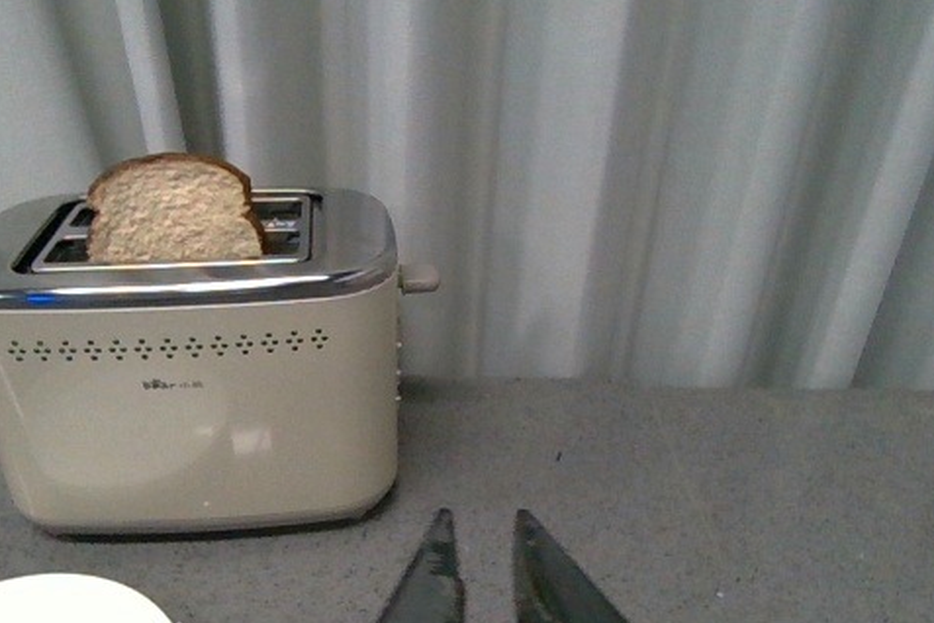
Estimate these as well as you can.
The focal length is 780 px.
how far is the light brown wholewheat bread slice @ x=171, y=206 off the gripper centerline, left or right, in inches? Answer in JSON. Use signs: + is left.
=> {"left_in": 5.5}
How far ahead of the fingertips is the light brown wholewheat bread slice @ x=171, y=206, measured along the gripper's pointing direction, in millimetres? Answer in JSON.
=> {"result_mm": 345}
